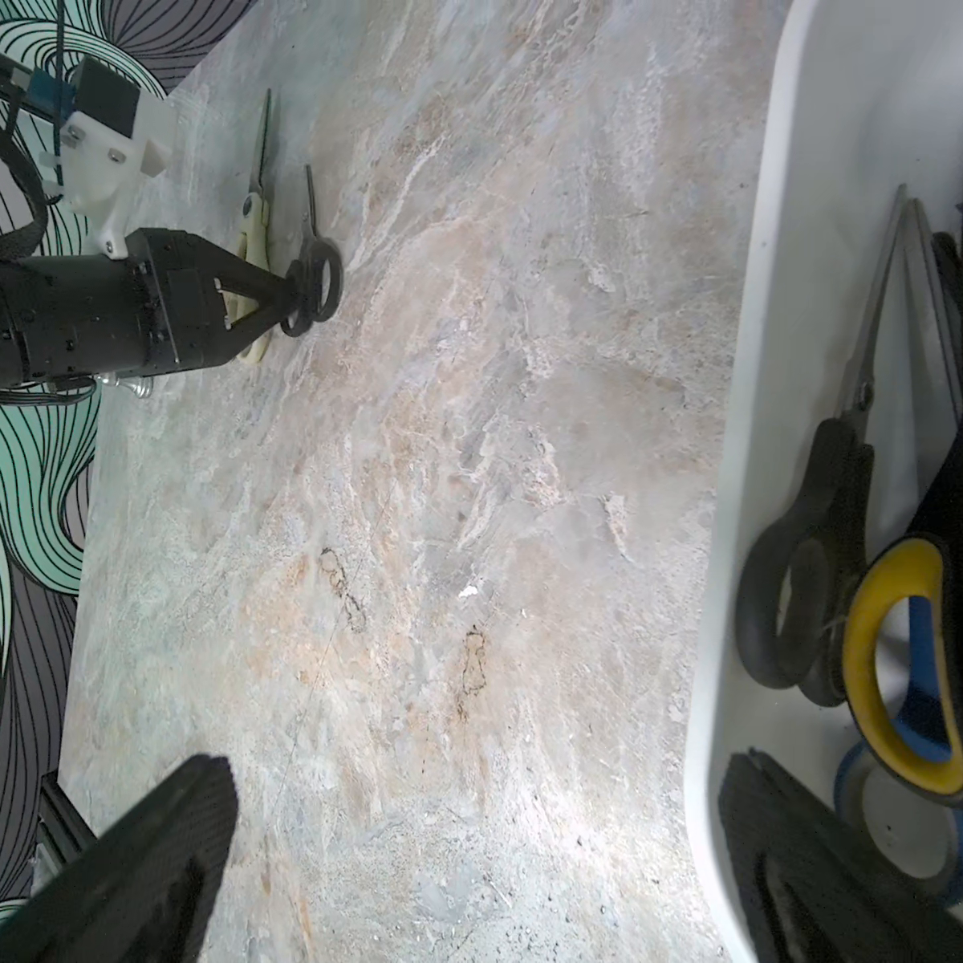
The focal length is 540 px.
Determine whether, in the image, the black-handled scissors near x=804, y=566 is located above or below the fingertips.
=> above
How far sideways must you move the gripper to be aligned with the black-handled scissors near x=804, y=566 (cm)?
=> 7.4 cm right
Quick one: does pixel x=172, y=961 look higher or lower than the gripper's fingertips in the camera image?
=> lower
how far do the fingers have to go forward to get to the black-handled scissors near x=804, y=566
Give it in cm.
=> 3.7 cm
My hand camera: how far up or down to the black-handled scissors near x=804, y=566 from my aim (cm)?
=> 1.7 cm up
